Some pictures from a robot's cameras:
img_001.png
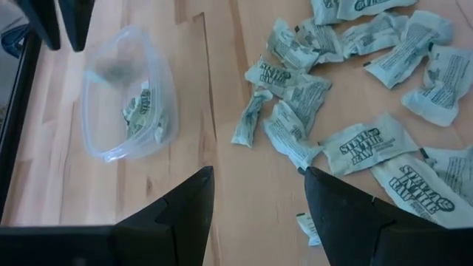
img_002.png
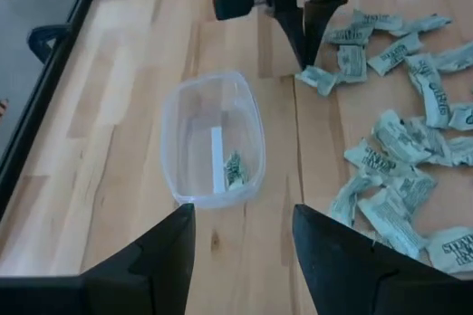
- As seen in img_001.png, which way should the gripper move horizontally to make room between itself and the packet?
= left
